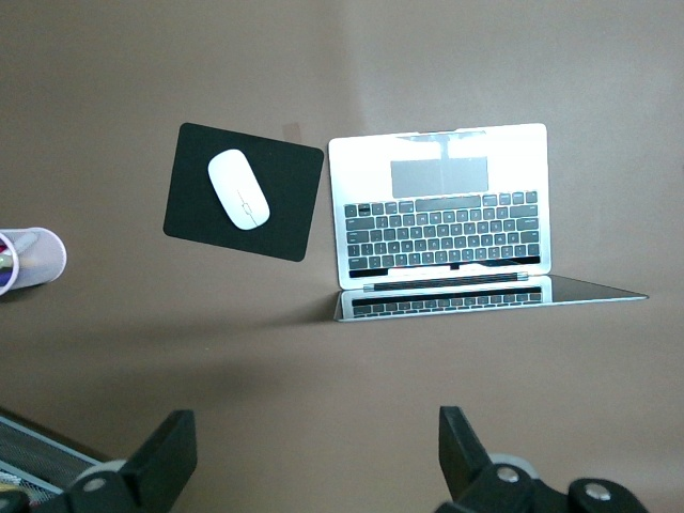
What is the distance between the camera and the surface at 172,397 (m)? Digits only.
0.611
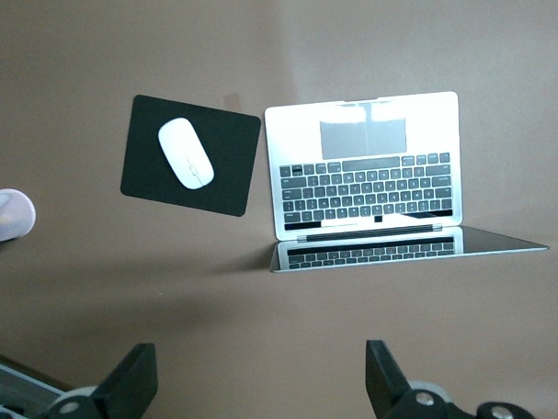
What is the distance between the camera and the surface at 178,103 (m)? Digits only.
0.567
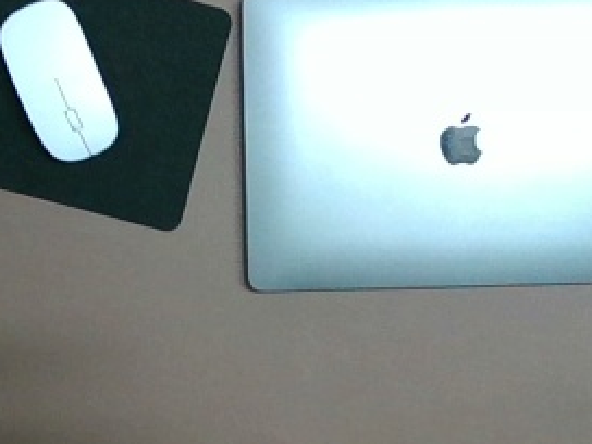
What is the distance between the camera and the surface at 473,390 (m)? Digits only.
0.631
